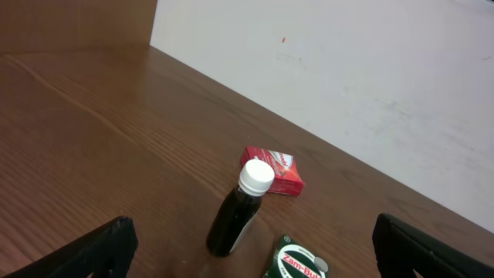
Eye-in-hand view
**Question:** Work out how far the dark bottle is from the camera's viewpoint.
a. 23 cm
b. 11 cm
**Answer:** a

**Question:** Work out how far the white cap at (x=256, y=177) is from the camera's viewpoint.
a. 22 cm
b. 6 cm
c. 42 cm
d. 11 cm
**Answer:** a

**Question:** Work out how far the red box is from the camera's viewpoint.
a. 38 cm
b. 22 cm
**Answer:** a

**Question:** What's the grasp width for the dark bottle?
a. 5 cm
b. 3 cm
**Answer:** b

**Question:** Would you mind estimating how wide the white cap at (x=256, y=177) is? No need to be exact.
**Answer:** 3 cm

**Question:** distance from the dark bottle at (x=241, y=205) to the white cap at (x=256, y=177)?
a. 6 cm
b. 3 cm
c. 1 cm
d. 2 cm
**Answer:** b

